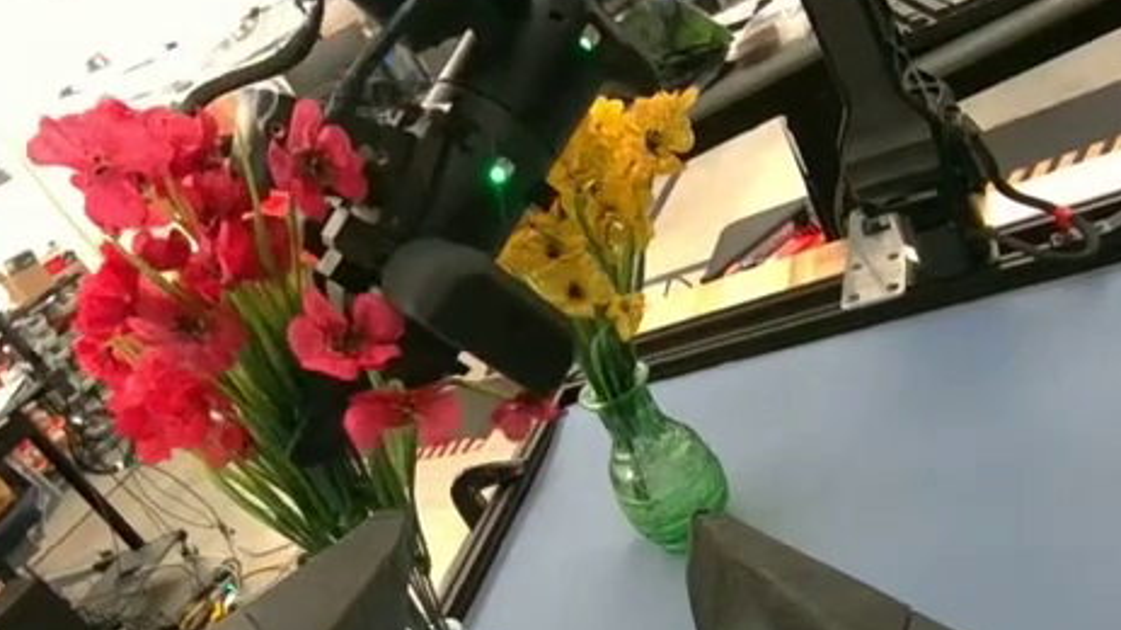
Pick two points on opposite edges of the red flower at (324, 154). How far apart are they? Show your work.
Actual span ≈ 2.7 cm
Edges: (285, 191), (348, 133)
Span in pixels = √((348 - 285)² + (191 - 133)²) = 86 px
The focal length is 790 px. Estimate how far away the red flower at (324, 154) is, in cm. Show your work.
Depth = focal length · actual span / span in pixels = 790 · 2.7 / 86 = 24.8 cm
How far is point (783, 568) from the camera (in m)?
0.09
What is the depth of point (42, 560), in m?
3.86
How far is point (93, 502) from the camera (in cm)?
346.8
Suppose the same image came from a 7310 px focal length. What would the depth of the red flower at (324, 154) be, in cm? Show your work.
Depth = focal length · actual span / span in pixels = 7310 · 2.7 / 86 = 229.5 cm
